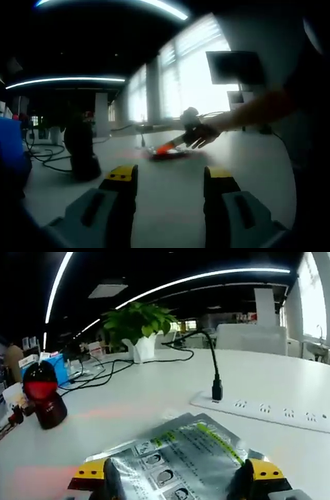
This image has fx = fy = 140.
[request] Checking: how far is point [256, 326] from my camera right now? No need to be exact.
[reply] 26 inches
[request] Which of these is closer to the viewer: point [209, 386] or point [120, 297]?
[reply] point [209, 386]
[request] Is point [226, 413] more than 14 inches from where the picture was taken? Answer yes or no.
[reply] no
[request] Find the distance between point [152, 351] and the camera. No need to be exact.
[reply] 29 inches
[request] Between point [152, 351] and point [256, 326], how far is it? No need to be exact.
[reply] 24 inches
